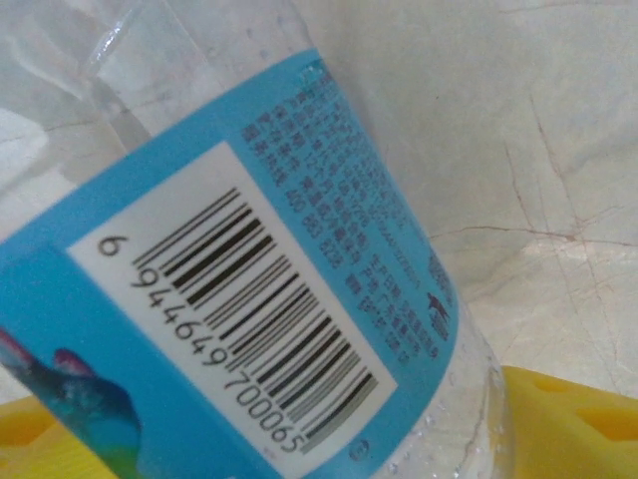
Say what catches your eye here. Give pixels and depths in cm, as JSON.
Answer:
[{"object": "blue-labelled bottle", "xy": [249, 299], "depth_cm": 5.2}]

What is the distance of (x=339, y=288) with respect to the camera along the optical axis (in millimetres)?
59

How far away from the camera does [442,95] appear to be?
0.089m

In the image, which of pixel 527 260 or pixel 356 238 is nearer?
pixel 356 238

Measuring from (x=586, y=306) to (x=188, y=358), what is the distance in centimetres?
10.7

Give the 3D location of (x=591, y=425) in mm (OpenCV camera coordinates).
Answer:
(47, 31, 65)

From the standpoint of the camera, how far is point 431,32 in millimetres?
83

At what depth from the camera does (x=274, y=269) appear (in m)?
0.054

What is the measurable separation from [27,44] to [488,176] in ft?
0.380

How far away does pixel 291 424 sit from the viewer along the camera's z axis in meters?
0.055

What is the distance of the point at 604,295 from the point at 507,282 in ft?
0.083

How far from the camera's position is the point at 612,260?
99 mm

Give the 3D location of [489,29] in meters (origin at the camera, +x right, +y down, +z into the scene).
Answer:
(0.037, -0.044, 0.081)

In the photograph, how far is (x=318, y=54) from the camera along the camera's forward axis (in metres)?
0.085

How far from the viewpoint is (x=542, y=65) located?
83mm

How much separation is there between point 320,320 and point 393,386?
0.70 inches

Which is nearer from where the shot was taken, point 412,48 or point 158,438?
point 158,438

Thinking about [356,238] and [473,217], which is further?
[473,217]
